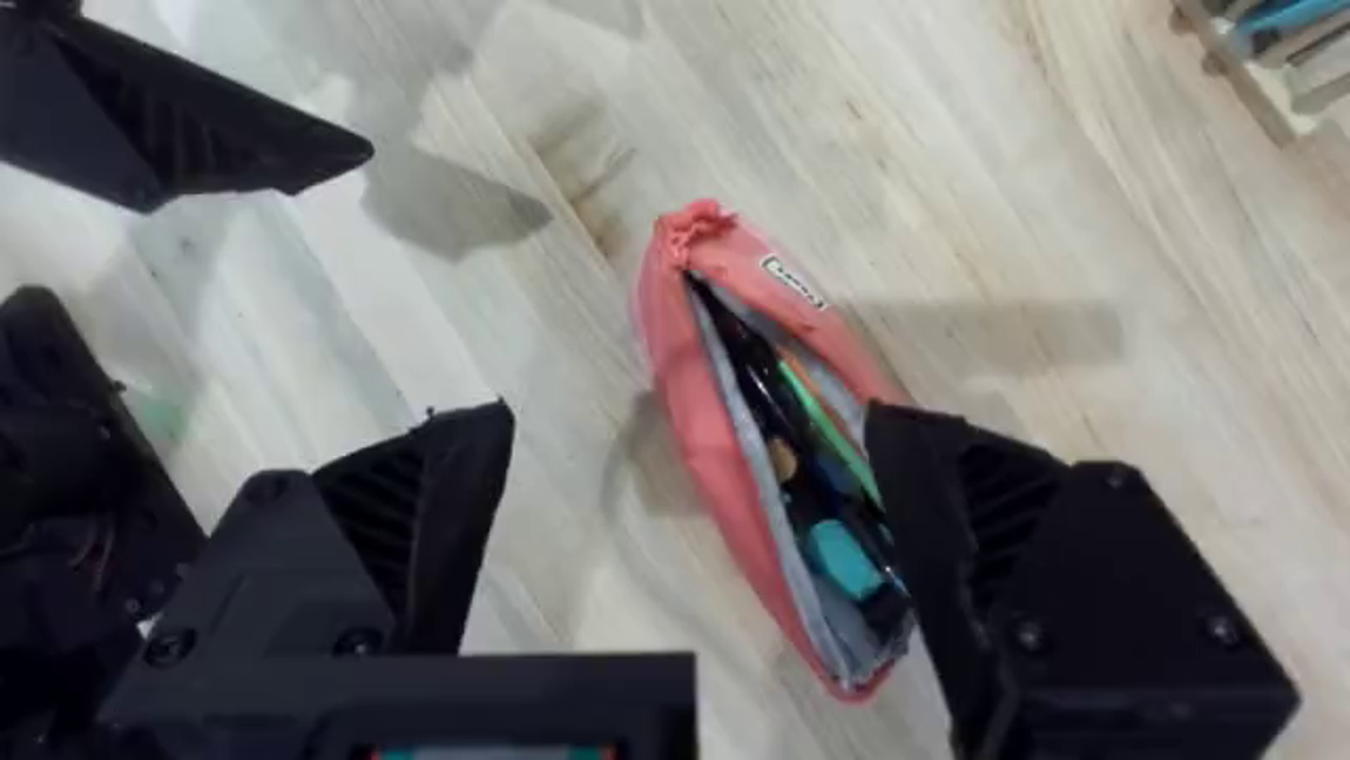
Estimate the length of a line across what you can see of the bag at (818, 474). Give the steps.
Actual size ≈ 21.7 cm
Edges: (682, 212), (906, 642)
Apparent size = sqrt((906 - 682)^2 + (642 - 212)^2) = 485 px
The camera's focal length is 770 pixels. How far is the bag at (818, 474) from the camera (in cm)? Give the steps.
Depth = focal length * actual size / apparent size = 770 * 21.7 / 485 = 34.5 cm
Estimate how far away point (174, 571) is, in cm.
44.3
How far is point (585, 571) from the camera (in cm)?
41.8
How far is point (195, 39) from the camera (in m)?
0.435
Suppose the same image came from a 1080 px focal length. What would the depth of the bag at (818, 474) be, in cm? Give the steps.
Depth = focal length * actual size / apparent size = 1080 * 21.7 / 485 = 48.3 cm
